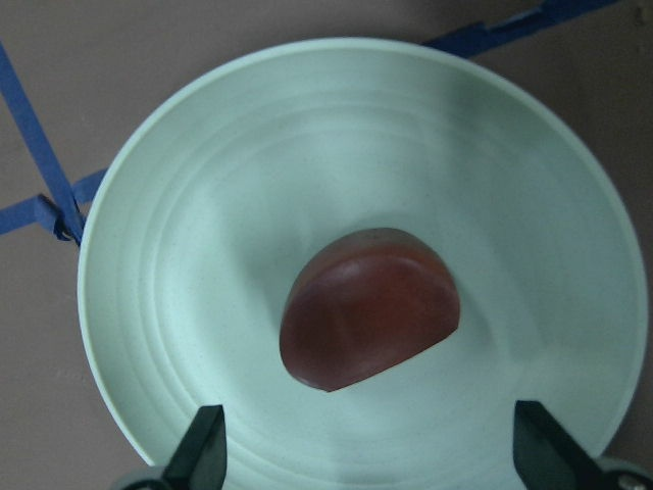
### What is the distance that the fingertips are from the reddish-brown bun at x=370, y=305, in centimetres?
I'd put it at 4.1 cm.

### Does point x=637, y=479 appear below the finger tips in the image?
Yes.

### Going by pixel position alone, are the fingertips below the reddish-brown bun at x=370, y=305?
Yes.

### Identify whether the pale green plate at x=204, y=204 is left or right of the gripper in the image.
Left, I think.

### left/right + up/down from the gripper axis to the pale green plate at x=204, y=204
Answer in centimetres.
It's 6.1 cm left and 7.1 cm up.

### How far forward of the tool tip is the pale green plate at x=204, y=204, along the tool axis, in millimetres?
Looks like 30 mm.

